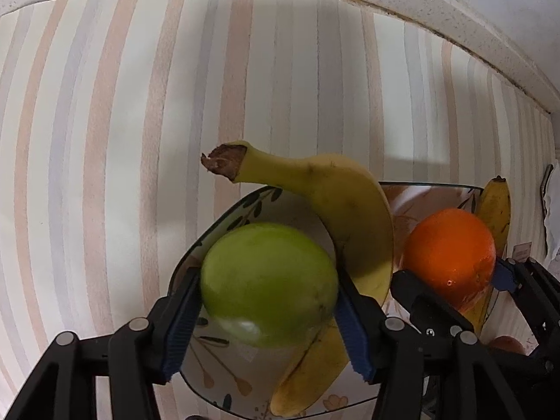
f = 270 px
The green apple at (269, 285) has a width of 49 millimetres.
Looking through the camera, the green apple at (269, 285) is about 79 millimetres away.
